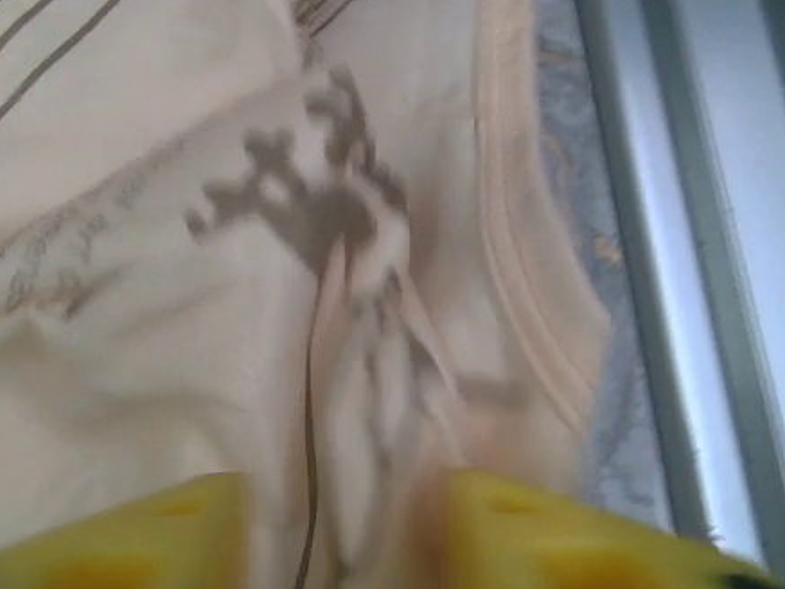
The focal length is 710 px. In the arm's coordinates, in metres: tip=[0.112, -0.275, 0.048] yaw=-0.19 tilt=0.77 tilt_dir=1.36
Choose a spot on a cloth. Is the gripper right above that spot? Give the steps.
Cloth: pixel (2, 336)
Going straight down, the gripper lands at: (339, 508)
Gap right in the picture ≈ -0.061 m
Gap up in the picture ≈ 0.029 m
Picture right, in the arm's axes = (cos(yaw), sin(yaw)) = (cos(-0.19), sin(-0.19)) = (0.982, -0.189)
Picture up, in the arm's axes = (-sin(yaw), cos(yaw)) = (0.189, 0.982)
Move = gap right × picture right + gap up × picture up = -0.061 × (0.982, -0.189) + 0.029 × (0.189, 0.982) = (-0.054, 0.040) m
New position = tip + move = (0.112, -0.275) + (-0.054, 0.040) = (0.058, -0.235) m
Length of the move = √((-0.054)² + 0.040²) = 0.067 m
Lined up (within 0.02 m)? 0.067 ≥ 0.02, so no
